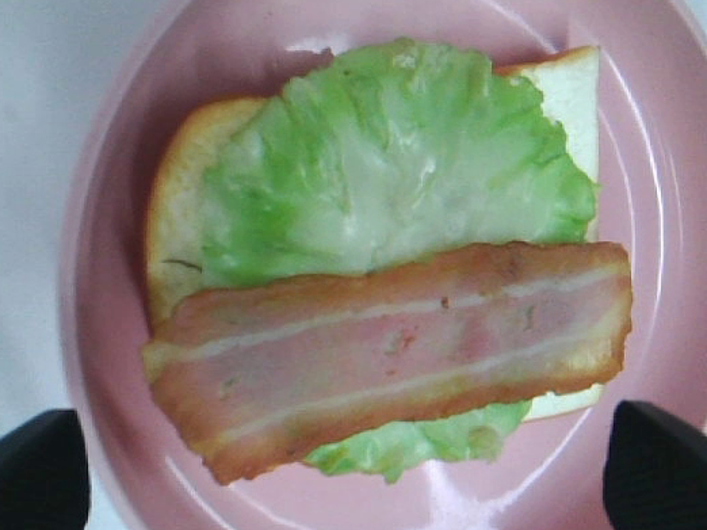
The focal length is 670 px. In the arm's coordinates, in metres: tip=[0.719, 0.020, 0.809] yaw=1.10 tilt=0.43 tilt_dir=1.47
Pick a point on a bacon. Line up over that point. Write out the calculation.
Bacon: at (270, 373)
Going straight down, the gripper lands at: (271, 371)
Offset right in the picture: about -0.001 m
Offset up in the picture: about 0.000 m
Picture right, in the arm's axes = (cos(yaw), sin(yaw)) = (cos(1.10), sin(1.10)) = (0.454, 0.891)
Picture up, in the arm's axes = (-sin(yaw), cos(yaw)) = (-0.891, 0.454)
Move = offset right * picture right + offset up * picture up = -0.001 * (0.454, 0.891) + 0.000 * (-0.891, 0.454) = (0.000, -0.001) m
Goal = tip + move = (0.719, 0.020) + (0.000, -0.001) = (0.719, 0.019) m
Distance to move = sqrt(0.000^2 + (-0.001)^2) = 0.001 m
Lined up to begin with (within 0.02 m)? 0.001 < 0.02, so yes
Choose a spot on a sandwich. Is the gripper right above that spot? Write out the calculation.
Sandwich: at (371, 246)
Going straight down, the gripper lands at: (271, 371)
Offset right in the picture: about 0.027 m
Offset up in the picture: about 0.029 m
Picture right, in the arm's axes = (cos(yaw), sin(yaw)) = (cos(1.10), sin(1.10)) = (0.454, 0.891)
Picture up, in the arm's axes = (-sin(yaw), cos(yaw)) = (-0.891, 0.454)
Move = offset right * picture right + offset up * picture up = 0.027 * (0.454, 0.891) + 0.029 * (-0.891, 0.454) = (-0.014, 0.037) m
Goal = tip + move = (0.719, 0.020) + (-0.014, 0.037) = (0.705, 0.057) m
Distance to move = sqrt((-0.014)^2 + 0.037^2) = 0.040 m
Lined up (within 0.02 m)? 0.040 >= 0.02, so no
